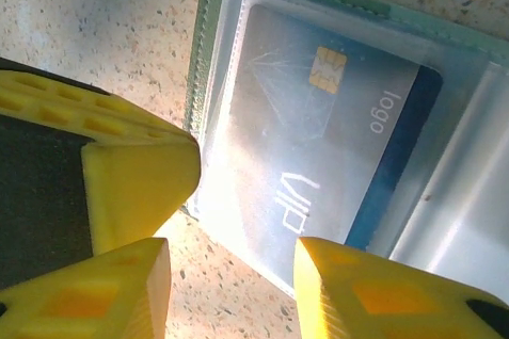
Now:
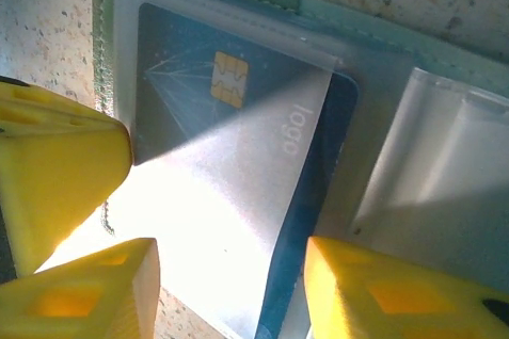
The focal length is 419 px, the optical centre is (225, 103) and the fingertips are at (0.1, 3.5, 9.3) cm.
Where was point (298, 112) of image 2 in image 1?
[387, 97]
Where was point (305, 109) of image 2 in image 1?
[394, 94]
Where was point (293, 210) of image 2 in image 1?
[377, 178]
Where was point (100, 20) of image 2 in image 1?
[203, 18]
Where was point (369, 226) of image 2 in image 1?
[437, 194]
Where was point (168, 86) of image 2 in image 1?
[268, 75]
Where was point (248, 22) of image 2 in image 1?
[345, 23]
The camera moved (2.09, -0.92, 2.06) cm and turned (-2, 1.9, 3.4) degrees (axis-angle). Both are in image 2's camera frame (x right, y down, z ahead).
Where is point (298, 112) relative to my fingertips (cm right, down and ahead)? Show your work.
Match in image 1: (387, 97)
Lens distortion: small
With the camera's turn undone = (387, 97) rotated by (2, -1.9, -3.4) degrees = (370, 73)
Shift in x = 370 - 298 = 72 px
Pixels from centre = 370 - 225 = 145 px
Depth = (focal length · move right - pixels from centre · move ahead) / shift = (419 · 2.09 - 145 · 2.06) / 72 = (875.71 - 298.7) / 72 = 577.01 / 72 = 8.0 cm
Right of the camera = (x - centre x) · depth / focal length = (298 - 225) · 8.0 / 419 = 1.4 cm
Down from the camera = (y - centre y) · depth / focal length = (112 - 103) · 8.0 / 419 = 0.2 cm
Offset = (right, down, depth) - fingertips = (1.4, 0.2, 8.0) - (0.1, 3.5, 9.3) = (1.3, -3.3, -1.3) cm
Would closing now pinch that exact spot? no
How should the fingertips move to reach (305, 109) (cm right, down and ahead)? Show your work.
Match in image 1: (394, 94)
Lens distortion: small
With the camera's turn undone = (394, 94) rotated by (2, -1.9, -3.4) degrees = (377, 70)
Shift in x = 377 - 305 = 72 px
Pixels from centre = 377 - 225 = 152 px
Depth = (focal length · move right - pixels from centre · move ahead) / shift = (419 · 2.09 - 152 · 2.06) / 72 = (875.71 - 313.12) / 72 = 562.59 / 72 = 7.8 cm
Right of the camera = (x - centre x) · depth / focal length = (305 - 225) · 7.8 / 419 = 1.5 cm
Down from the camera = (y - centre y) · depth / focal length = (109 - 103) · 7.8 / 419 = 0.1 cm
Offset = (right, down, depth) - fingertips = (1.5, 0.1, 7.8) - (0.1, 3.5, 9.3) = (1.4, -3.4, -1.5) cm
Would closing now pinch that exact spot? no
